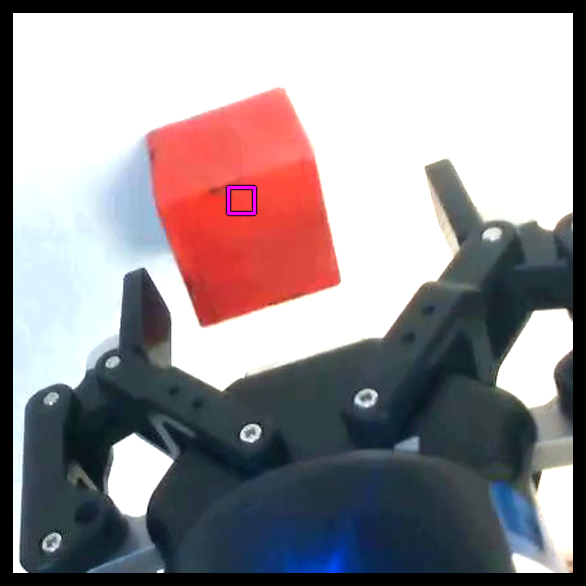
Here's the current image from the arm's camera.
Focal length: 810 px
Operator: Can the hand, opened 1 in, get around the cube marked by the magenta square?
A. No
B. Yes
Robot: A
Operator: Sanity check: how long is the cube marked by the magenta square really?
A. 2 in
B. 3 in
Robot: B
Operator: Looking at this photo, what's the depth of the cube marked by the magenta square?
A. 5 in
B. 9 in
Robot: B
